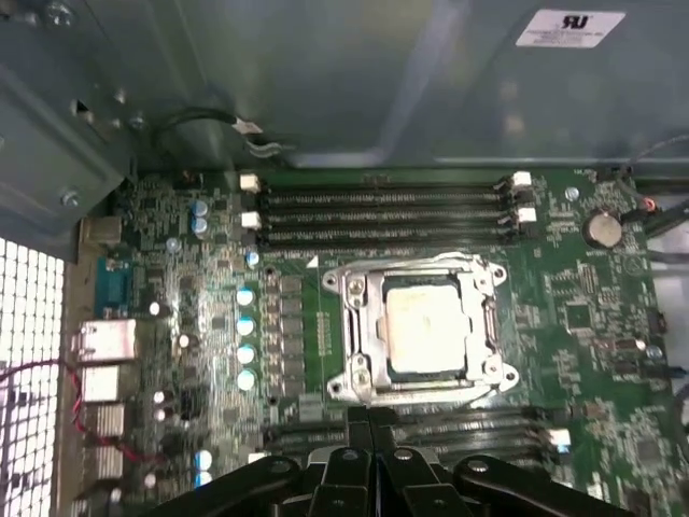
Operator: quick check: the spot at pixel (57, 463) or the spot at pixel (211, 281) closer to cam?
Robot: the spot at pixel (57, 463)
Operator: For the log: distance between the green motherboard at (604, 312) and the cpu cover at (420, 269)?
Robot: 11.1 cm
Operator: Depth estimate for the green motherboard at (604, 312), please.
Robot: 24.2 cm
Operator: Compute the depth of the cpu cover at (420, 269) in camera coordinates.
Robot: 23.1 cm
